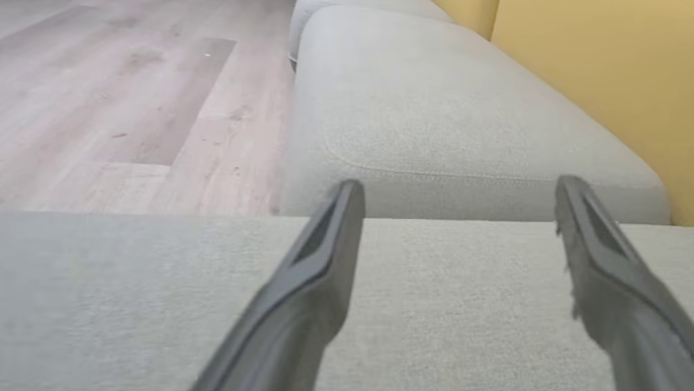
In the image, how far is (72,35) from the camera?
204.1 cm

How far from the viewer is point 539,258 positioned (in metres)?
0.40

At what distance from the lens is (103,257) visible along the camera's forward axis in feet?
1.22

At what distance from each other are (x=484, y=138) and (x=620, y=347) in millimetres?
644

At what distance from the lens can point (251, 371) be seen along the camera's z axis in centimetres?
6.9

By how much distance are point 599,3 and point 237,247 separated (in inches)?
38.23

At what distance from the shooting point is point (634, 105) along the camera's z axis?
837mm

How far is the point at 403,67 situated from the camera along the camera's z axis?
93.5cm

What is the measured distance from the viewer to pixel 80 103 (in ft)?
4.93

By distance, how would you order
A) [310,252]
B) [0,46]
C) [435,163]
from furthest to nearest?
[0,46] → [435,163] → [310,252]

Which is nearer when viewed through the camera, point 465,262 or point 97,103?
point 465,262

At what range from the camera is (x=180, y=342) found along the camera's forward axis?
30.1 cm

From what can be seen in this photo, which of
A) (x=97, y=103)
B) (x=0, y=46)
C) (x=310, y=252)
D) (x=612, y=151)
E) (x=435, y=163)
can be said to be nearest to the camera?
(x=310, y=252)

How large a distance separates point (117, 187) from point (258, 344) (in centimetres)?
118.1

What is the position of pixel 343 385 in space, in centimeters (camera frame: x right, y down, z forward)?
(-0.1, 10.0, 27.6)

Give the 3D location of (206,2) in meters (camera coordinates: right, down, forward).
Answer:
(-0.803, -1.123, 3.000)

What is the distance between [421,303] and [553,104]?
0.68m

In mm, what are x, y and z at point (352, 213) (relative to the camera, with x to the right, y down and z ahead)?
(1, 3, 98)

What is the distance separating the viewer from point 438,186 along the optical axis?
2.054 feet

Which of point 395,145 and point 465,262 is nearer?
point 465,262

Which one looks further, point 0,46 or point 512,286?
point 0,46

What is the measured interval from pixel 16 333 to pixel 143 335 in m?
0.06

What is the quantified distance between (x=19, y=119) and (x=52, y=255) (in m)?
1.20
